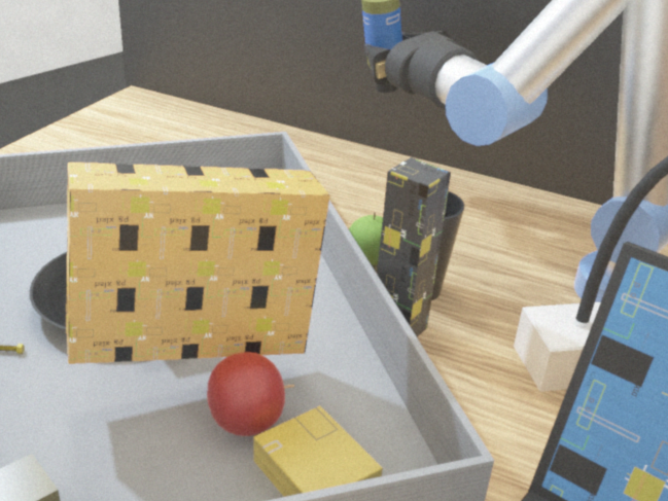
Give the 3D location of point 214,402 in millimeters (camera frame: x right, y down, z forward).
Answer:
(-100, 127, 666)

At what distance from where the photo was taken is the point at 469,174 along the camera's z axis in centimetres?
116.1

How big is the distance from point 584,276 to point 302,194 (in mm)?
394

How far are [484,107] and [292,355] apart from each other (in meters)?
0.315

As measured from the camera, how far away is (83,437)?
26.94 inches

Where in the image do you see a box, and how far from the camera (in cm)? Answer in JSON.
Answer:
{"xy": [312, 455], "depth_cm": 64.3}

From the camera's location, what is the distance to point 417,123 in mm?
1169

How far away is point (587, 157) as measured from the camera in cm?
108.1

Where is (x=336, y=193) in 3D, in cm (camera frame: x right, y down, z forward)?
(0.3, -7.7, 108.8)

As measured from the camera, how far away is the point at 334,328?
83.3cm

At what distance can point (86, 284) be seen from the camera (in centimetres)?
62.9

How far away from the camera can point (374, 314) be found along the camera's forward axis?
79.5 cm

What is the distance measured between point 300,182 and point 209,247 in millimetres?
96

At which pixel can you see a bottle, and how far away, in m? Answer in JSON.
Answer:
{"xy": [382, 24], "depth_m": 0.970}

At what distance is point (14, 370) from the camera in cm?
75.0

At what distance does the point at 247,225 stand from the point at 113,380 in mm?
220
